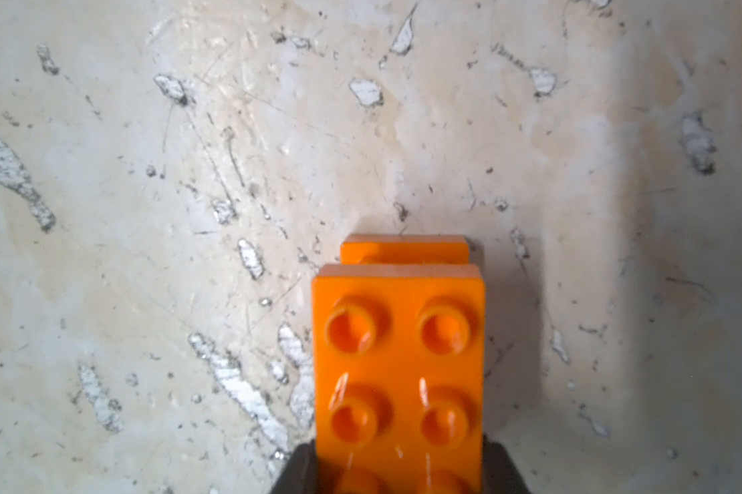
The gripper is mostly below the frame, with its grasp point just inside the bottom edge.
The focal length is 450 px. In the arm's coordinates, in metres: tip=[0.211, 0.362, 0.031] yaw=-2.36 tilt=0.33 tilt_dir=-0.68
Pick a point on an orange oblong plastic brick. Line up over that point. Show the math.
Orange oblong plastic brick: pixel (398, 398)
Where the gripper would land: (384, 471)
Gap right in the image ≈ 0.003 m
Gap up in the image ≈ 0.023 m
Image right, in the arm's axes = (cos(yaw), sin(yaw)) = (cos(-2.36), sin(-2.36)) = (-0.710, -0.704)
Image up, in the arm's axes = (-sin(yaw), cos(yaw)) = (0.704, -0.710)
Move = gap right × image right + gap up × image up = 0.003 × (-0.710, -0.704) + 0.023 × (0.704, -0.710) = (0.014, -0.018) m
Goal = tip + move = (0.211, 0.362) + (0.014, -0.018) = (0.225, 0.344) m
Length of the move = √(0.014² + (-0.018)²) = 0.023 m
Lined up to begin with (within 0.02 m)? 0.023 ≥ 0.02, so no
